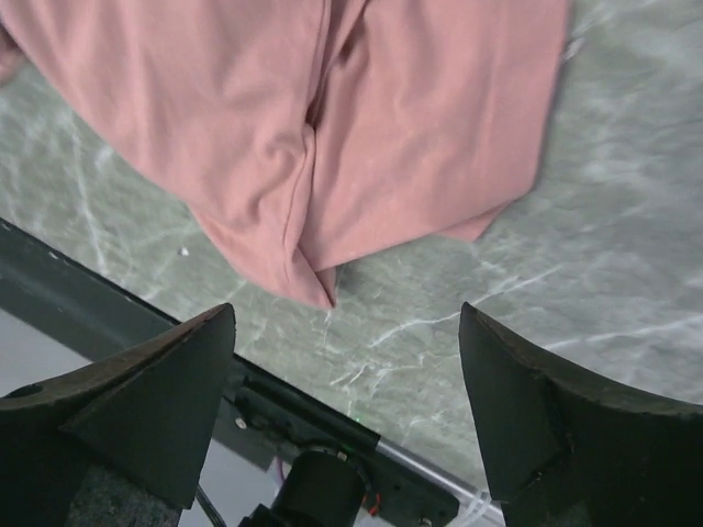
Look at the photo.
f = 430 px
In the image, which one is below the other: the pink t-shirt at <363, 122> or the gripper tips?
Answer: In the image, the gripper tips are below the pink t-shirt at <363, 122>.
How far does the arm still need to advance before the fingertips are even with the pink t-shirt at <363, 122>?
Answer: Around 10.2 cm to go.
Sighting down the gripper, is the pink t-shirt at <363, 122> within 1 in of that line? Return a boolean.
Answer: true
